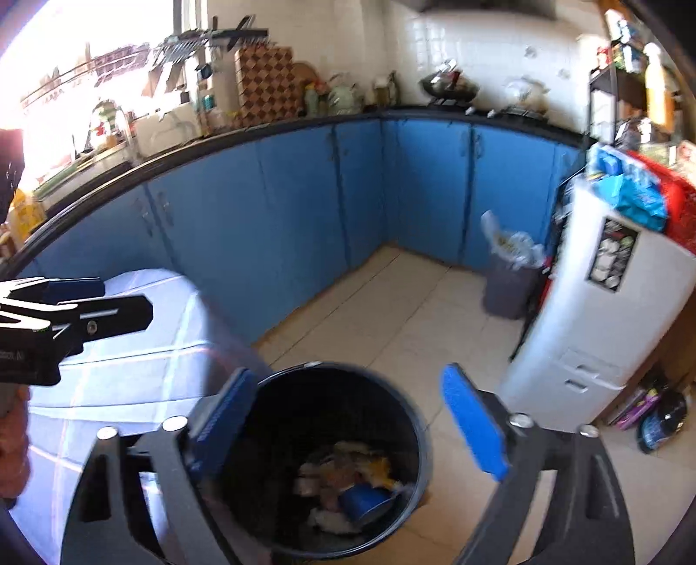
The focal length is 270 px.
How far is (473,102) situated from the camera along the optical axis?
1065 millimetres

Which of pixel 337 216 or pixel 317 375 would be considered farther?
pixel 337 216

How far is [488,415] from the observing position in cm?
7.1

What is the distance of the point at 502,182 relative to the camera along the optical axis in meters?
0.927

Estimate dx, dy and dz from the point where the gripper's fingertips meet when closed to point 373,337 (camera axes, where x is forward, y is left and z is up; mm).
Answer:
(907, -101, -130)

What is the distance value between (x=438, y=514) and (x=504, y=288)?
2.801 ft

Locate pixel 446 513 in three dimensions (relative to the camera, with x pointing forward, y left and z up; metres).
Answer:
(0.496, -0.262, -0.580)

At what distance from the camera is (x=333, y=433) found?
406mm

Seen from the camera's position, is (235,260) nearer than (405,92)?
Yes

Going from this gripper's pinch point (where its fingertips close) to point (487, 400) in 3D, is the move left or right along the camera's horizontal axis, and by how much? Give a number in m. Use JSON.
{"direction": "right", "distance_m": 0.047}

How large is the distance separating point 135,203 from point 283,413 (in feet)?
2.046

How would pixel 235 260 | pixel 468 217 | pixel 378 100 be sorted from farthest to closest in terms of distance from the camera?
pixel 378 100
pixel 468 217
pixel 235 260

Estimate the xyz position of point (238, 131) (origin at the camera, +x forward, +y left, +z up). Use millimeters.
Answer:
(649, 330, 497)

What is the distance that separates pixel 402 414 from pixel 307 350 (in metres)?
0.786

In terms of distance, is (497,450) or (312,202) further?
(312,202)

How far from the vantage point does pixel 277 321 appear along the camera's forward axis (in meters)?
1.087

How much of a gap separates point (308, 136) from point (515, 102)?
3.188 ft

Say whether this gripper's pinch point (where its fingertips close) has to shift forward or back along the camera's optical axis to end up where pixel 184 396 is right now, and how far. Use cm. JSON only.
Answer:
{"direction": "forward", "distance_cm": 6.9}

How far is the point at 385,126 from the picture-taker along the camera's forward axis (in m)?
1.119

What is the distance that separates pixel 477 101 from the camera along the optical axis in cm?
104.7

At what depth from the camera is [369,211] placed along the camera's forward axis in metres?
1.303

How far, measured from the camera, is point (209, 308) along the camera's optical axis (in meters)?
0.320

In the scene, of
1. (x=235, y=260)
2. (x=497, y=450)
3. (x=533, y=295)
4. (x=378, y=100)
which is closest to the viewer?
(x=497, y=450)

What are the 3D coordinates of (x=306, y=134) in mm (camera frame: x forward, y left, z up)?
(836, 150, 584)

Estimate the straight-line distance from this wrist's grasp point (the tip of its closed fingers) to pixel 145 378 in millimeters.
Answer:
236

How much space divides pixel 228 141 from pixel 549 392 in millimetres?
1141

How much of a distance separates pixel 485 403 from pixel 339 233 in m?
1.162
